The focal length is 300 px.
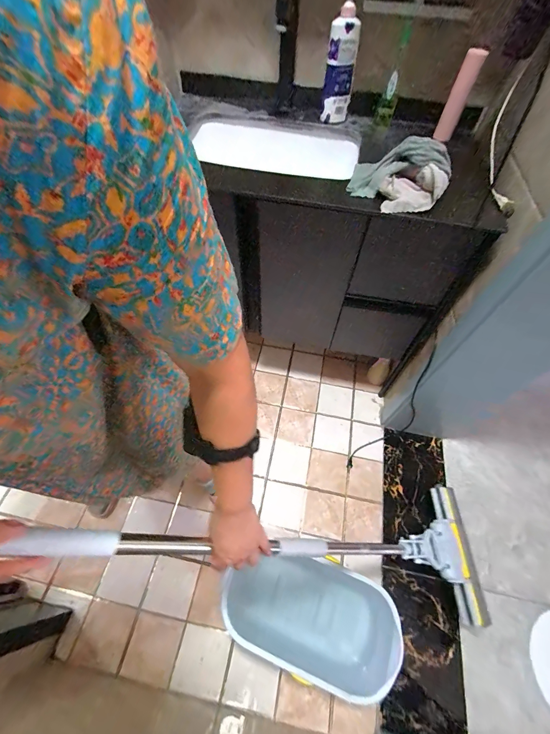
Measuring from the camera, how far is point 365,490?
3.632 ft

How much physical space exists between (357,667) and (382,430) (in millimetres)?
724

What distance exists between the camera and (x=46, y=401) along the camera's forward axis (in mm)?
334

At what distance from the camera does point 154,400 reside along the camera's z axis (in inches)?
21.02

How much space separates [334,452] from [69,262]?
1145 mm

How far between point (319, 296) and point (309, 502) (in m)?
0.738

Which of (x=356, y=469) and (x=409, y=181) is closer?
(x=409, y=181)

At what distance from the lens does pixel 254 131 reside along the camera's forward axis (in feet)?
3.258

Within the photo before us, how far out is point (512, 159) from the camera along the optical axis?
61.4 cm

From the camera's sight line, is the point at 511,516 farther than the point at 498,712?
Yes

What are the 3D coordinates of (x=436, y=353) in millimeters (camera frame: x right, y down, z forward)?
(571, -47, 1057)

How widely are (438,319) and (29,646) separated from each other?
146.2 cm

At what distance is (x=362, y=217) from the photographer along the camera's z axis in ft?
2.301

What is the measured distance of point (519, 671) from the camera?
0.819 meters

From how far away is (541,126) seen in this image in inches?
20.79

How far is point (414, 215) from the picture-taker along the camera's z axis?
642mm

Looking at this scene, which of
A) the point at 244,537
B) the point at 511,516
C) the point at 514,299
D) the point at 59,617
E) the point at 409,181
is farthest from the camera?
the point at 511,516

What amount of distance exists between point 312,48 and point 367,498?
1391 mm

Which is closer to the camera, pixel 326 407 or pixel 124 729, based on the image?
pixel 124 729

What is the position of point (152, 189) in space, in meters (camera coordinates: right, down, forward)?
(-0.063, -0.091, 0.153)

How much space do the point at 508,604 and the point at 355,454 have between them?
2.024ft

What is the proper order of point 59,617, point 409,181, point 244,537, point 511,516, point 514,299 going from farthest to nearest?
point 511,516
point 59,617
point 514,299
point 409,181
point 244,537

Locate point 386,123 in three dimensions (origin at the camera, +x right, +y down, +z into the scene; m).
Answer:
(0.329, -0.720, 0.881)
